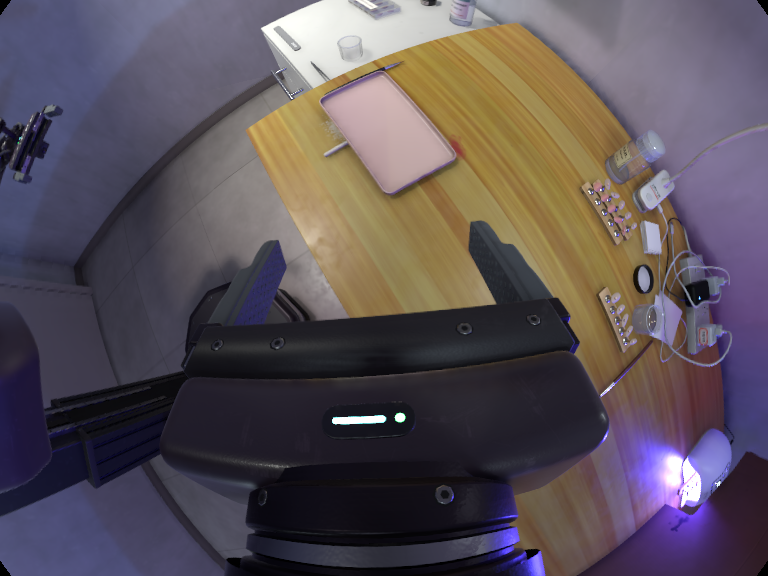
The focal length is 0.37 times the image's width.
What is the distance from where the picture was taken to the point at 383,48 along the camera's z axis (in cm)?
48.7

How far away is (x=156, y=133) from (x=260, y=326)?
1.76m

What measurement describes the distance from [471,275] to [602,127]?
0.46m

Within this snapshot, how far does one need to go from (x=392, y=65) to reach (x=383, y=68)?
20mm

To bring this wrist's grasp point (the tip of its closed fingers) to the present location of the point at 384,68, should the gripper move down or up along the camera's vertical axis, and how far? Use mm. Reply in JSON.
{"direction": "up", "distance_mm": 383}

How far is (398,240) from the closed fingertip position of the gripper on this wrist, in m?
0.24

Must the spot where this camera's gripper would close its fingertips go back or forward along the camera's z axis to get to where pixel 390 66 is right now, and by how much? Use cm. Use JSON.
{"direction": "forward", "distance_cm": 25.8}

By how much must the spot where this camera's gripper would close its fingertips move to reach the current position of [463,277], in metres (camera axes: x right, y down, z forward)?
(0.117, 0.011, 0.226)

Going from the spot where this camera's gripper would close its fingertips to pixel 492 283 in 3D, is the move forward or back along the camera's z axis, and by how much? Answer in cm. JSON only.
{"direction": "back", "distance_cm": 3.3}

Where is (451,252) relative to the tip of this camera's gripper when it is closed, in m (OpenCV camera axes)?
(0.101, -0.024, 0.230)

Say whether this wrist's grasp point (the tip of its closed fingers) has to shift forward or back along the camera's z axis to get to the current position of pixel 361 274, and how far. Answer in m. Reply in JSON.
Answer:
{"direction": "forward", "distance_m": 0.233}

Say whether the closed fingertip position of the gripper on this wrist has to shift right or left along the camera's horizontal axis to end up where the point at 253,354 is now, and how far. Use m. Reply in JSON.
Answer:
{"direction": "left", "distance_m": 0.030}

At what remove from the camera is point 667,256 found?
36.9 cm

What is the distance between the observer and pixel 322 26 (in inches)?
19.92

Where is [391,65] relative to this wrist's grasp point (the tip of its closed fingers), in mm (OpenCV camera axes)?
(19, -392, 257)

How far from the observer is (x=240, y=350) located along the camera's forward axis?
0.235 ft

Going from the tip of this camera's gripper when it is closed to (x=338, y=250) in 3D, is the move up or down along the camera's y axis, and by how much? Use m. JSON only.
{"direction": "up", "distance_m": 0.028}

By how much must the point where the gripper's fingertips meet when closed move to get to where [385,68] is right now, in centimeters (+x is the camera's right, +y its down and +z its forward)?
(0.8, -38.4, 25.8)

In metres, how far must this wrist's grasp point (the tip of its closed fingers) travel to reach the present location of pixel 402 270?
0.23

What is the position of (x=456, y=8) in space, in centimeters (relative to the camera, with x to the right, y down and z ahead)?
(17.5, -67.6, 43.2)
